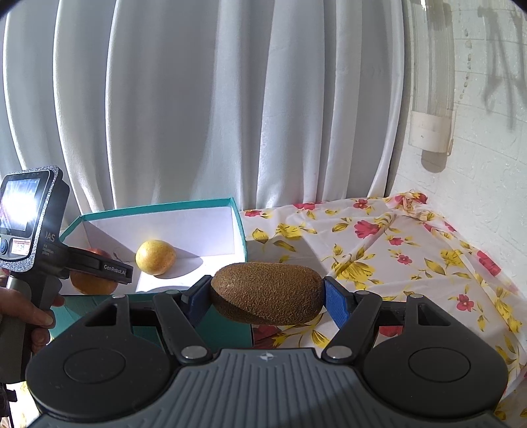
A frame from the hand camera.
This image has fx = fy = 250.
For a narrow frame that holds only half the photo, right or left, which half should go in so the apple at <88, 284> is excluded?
right
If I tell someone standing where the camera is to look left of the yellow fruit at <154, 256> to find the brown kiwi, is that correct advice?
no
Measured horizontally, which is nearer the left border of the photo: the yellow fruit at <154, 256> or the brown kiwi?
the yellow fruit
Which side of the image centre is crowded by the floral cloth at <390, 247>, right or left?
right
